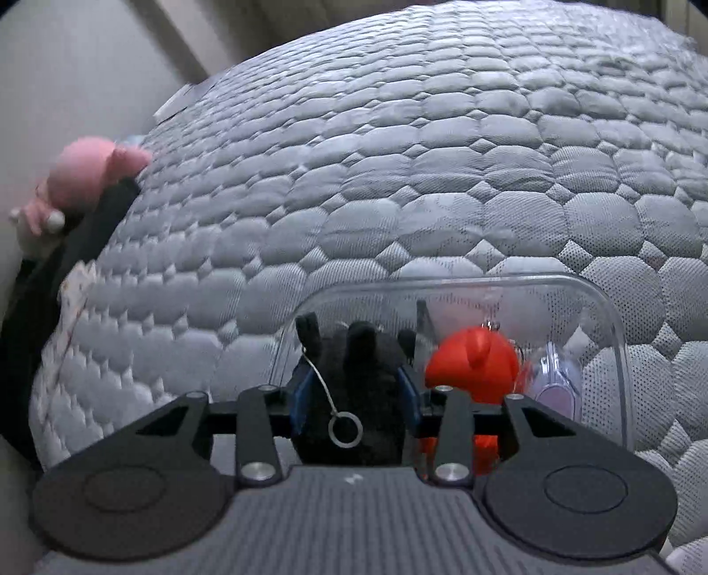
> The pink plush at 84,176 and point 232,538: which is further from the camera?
The pink plush at 84,176.
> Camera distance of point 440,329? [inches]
8.4 inches.
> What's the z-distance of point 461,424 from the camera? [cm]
7.4 centimeters.
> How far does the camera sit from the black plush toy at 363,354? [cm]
13.8 centimeters.
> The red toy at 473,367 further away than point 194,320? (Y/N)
N.
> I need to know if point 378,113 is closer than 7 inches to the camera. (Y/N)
N.
